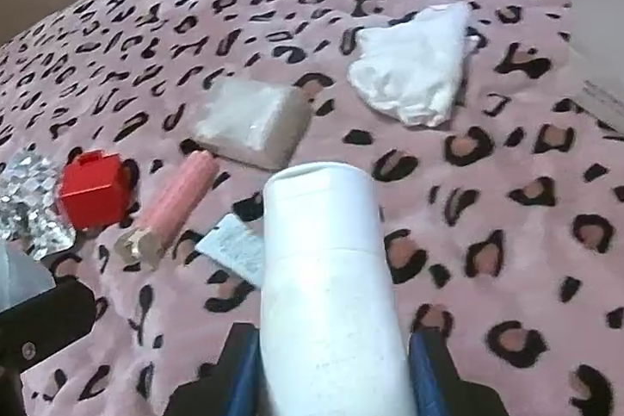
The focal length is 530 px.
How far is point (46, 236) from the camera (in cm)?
40.5
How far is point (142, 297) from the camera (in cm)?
35.6
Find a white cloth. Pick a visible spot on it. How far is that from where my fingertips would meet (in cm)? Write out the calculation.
Where the fingertips would meet: at (337, 344), depth ≈ 12.9 cm
White cloth: at (408, 70), depth ≈ 37.0 cm
Ahead = object depth − fingertip depth = 37.0 − 12.9 = 24.1 cm
Right of the fingertips ≈ 5.3 cm
Down from the fingertips ≈ -12.8 cm
Total distance = √(ahead² + right² + down²) = √(24.1² + 5.3² + (-12.8)²) = 27.8 cm
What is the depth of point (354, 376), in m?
0.099
